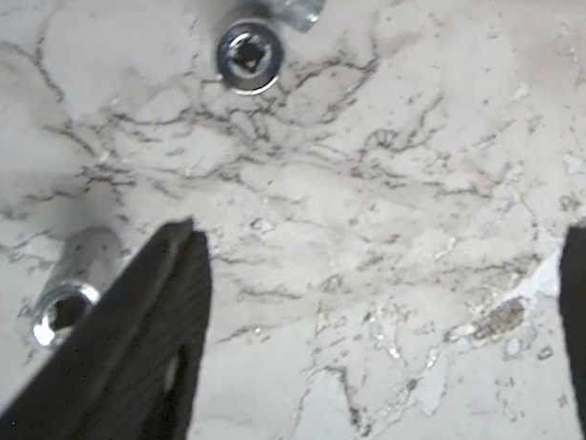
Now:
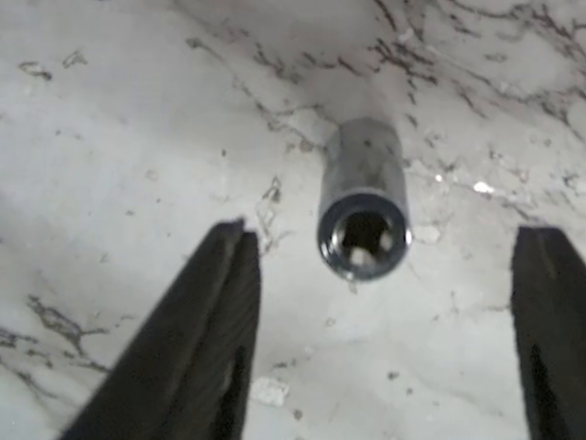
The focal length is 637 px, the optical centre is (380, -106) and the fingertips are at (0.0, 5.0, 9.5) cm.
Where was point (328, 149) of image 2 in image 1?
[61, 261]
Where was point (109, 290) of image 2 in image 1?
out of view
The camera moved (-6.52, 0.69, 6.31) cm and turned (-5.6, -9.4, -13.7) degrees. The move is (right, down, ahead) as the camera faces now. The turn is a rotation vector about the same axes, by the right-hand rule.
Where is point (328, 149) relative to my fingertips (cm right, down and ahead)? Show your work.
In image 1: (61, 261)
Lens distortion: small
With the camera's turn undone = (61, 261) rotated by (5.6, 9.4, 13.7) degrees = (132, 97)
Shift in x = 132 - 328 = -196 px
Pixels from centre = 132 - 380 = -248 px
Depth = (focal length * move right - pixels from centre * move ahead) / shift = (637 * (-6.52) - (-248) * 6.31) / (-196) = (-4153.24 - (-1564.88)) / (-196) = -2588.36 / (-196) = 13.2 cm
Right of the camera ~ -1.1 cm
Down from the camera ~ 4.9 cm
Offset = (right, down, depth) - fingertips = (-1.1, 4.9, 13.2) - (0.0, 5.0, 9.5) = (-1.1, -0.1, 3.7) cm
Between the fingers? no
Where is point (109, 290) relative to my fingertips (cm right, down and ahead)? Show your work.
In image 1: out of view, so can't triangulate
Depth by eye ~ 13.8 cm
Right of the camera ~ -5.9 cm
Down from the camera ~ 8.0 cm
Offset = (right, down, depth) - fingertips = (-5.9, 8.0, 13.8) - (0.0, 5.0, 9.5) = (-5.9, 3.0, 4.3) cm
Between the fingers? no
